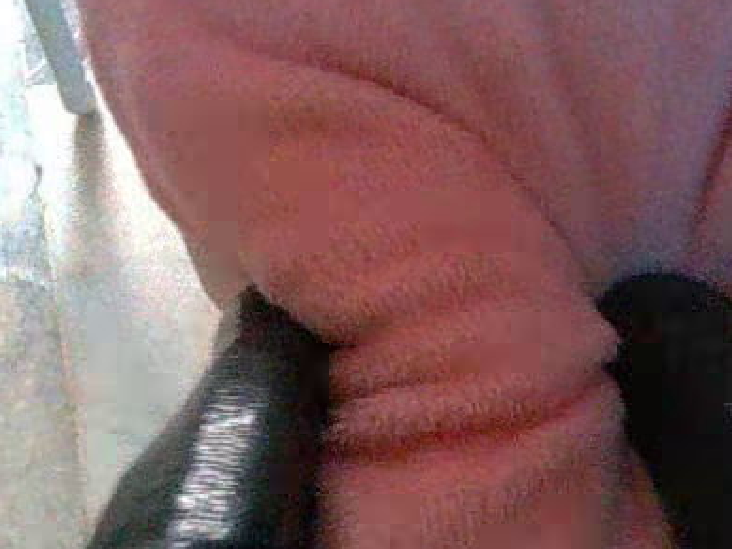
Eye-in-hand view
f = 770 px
Question: What's the z-distance of the surface at (x=509, y=402) from the camera, in meters?
Answer: 0.069 m

Question: What's the depth of the surface at (x=528, y=65) in this frame, in meters?
Answer: 0.078 m

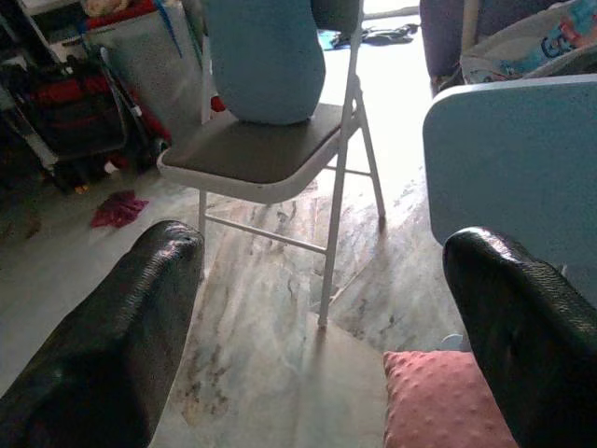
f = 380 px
Question: What's the z-distance of the surface at (x=484, y=271) from the camera, in meters?
Answer: 0.082 m

Question: What's the depth of the surface at (x=508, y=71) in this frame, in meters?
Answer: 1.314 m

